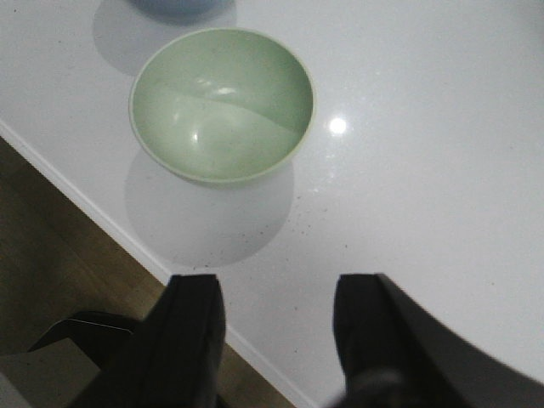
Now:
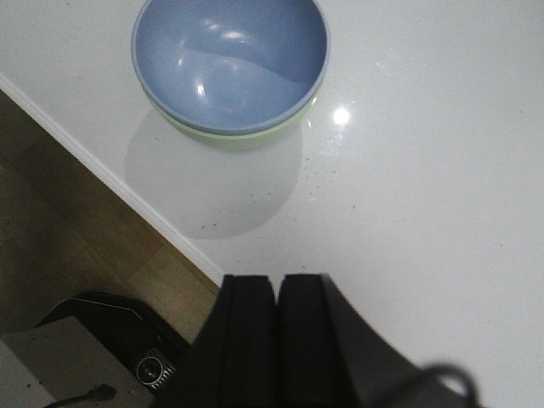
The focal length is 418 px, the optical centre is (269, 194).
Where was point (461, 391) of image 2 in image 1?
out of view
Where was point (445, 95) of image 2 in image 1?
[435, 132]
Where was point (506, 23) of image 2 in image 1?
[494, 58]
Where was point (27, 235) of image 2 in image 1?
[23, 253]
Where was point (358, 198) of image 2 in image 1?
[349, 237]
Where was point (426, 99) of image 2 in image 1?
[416, 136]
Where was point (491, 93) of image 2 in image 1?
[480, 130]
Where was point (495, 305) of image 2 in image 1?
[485, 346]
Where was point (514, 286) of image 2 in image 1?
[505, 326]
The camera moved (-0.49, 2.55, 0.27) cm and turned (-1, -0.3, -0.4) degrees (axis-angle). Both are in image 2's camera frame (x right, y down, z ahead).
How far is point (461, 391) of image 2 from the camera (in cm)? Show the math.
In image 1: out of view, so can't triangulate
Depth ~ 27.7 cm
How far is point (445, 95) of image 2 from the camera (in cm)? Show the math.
In image 1: (435, 132)
Lens distortion: small
With the camera's turn undone = (435, 132) rotated by (1, 0.3, 0.4) degrees = (438, 126)
Disparity in y = 126 - 95 = 31 px
Pixels from centre = 126 - 194 = -68 px
Depth = (focal length * move down - pixels from centre * move ahead) / disparity = (418 * 2.55 - (-68) * 0.27) / 31 = (1065.9 - (-18.36)) / 31 = 1084.26 / 31 = 35.0 cm
